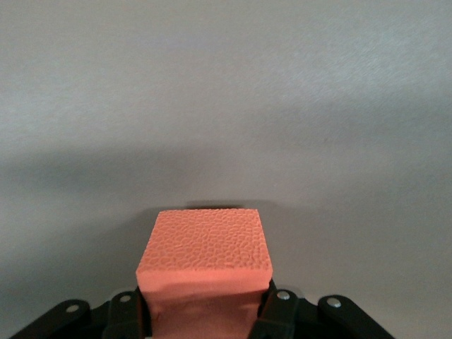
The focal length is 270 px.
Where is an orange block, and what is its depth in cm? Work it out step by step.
Position in the image: (205, 271)
Edge pixels: (136, 274), (271, 274)
Size in the image = 271 - 136 = 135 px
Real size ≈ 5.6 cm
Distance from the camera = focal length × real size / size in the image = 270 × 5.6 / 135 = 11.2 cm
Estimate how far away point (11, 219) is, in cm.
19.6
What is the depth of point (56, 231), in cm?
19.7
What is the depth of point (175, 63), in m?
0.17
